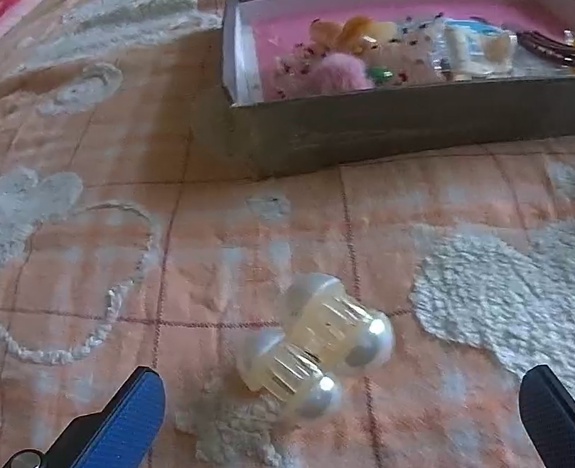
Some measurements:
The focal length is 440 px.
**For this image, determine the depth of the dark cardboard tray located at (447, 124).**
19.1 centimeters

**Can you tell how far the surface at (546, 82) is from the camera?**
17.6 centimeters

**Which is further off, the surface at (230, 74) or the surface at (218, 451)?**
The surface at (230, 74)

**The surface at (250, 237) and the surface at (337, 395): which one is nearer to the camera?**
The surface at (337, 395)

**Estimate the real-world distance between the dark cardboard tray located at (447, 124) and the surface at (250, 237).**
10.5 centimeters

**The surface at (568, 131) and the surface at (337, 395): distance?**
19.3 centimeters

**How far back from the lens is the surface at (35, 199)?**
22.2 centimeters

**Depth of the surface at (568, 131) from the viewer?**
20.2 centimeters

